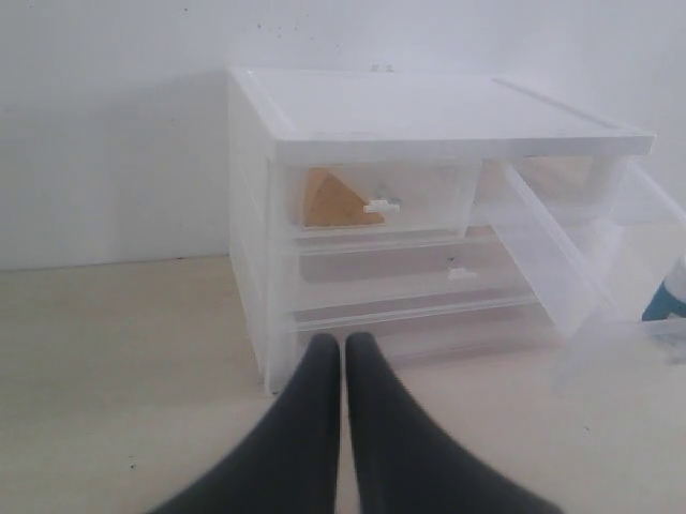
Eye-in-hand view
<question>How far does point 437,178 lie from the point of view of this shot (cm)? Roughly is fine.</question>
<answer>44 centimeters</answer>
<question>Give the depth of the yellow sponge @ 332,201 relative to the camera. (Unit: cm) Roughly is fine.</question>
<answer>42 centimeters</answer>
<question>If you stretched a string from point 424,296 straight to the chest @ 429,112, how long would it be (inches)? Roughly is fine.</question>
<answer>7 inches</answer>
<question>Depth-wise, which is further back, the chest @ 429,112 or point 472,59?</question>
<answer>point 472,59</answer>
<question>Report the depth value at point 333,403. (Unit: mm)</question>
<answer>87 millimeters</answer>
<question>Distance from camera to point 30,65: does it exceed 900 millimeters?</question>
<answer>no</answer>
